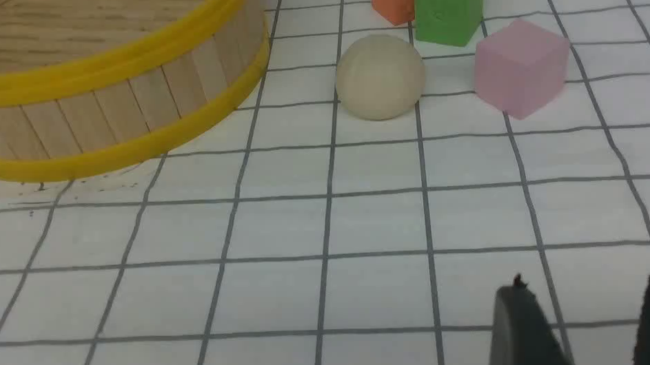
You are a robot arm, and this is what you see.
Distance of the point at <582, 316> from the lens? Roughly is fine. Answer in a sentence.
In this image, the depth of the point at <582, 316> is roughly 24 centimeters.
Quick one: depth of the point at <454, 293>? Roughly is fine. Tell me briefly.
The point at <454, 293> sits 26 centimeters from the camera.
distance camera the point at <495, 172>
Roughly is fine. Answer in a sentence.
The distance from the camera to the point at <495, 172> is 31 centimeters.
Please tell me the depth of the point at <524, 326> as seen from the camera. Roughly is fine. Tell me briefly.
The camera depth at the point at <524, 326> is 9 centimeters.
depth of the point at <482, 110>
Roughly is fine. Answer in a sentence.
The distance between the camera and the point at <482, 110> comes out to 34 centimeters.
